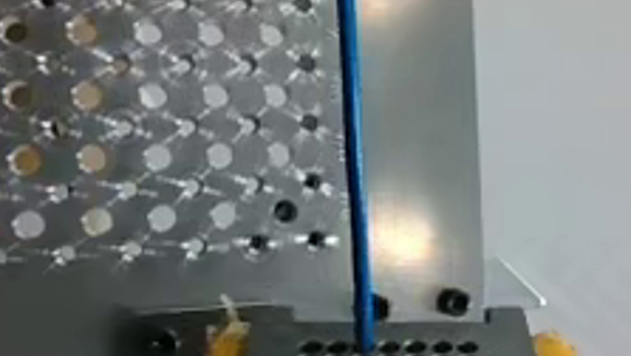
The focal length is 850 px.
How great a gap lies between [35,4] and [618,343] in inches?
9.90

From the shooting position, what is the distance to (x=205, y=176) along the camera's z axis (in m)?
0.283

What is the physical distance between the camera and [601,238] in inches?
13.26

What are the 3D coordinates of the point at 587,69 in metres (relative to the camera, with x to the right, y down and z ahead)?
(0.107, -0.043, 0.332)

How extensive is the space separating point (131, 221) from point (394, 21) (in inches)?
4.40

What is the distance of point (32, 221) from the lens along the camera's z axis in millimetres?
272

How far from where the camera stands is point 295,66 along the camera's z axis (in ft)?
0.952

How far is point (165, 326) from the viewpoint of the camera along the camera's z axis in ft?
0.903

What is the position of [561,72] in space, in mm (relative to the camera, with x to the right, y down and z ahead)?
(96, -41, 330)

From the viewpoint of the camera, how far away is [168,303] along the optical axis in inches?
11.00

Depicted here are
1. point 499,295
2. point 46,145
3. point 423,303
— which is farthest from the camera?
point 499,295

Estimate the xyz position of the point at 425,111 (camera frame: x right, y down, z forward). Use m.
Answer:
(0.039, -0.023, 0.299)

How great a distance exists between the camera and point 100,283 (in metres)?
0.276

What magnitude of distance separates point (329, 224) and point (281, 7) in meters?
0.074

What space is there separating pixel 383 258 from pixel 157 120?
3.49 inches

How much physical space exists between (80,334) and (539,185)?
17.8cm

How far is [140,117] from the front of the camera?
0.916 feet

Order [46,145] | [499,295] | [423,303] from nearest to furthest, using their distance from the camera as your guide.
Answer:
1. [46,145]
2. [423,303]
3. [499,295]

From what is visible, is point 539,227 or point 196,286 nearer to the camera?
point 196,286

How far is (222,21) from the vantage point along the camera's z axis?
28.6 centimetres

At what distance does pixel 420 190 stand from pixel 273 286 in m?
0.061

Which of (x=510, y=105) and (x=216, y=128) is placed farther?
(x=510, y=105)
